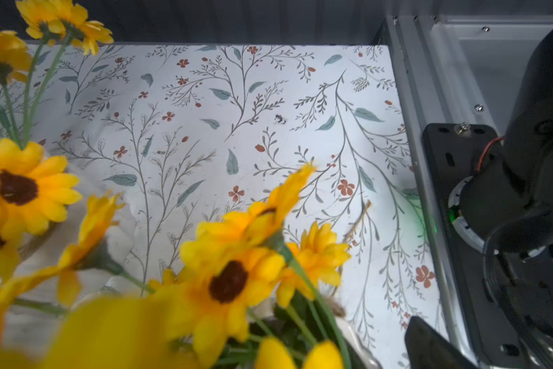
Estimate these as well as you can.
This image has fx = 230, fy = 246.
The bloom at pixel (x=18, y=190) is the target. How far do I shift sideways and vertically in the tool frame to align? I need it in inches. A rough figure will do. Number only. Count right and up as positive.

[-5, 2]

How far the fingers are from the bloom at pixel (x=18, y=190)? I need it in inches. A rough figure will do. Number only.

5

